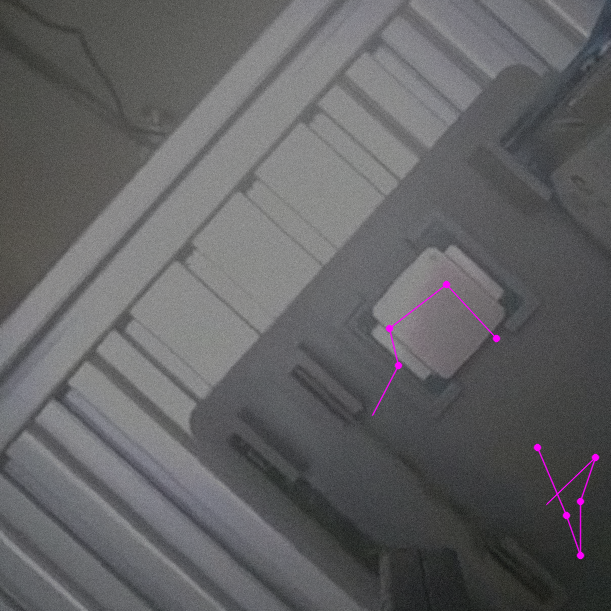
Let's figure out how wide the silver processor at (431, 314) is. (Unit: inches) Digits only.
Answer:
2.0
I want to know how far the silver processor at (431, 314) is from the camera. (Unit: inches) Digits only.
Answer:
12.5
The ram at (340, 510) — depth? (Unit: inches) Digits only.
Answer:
13.1
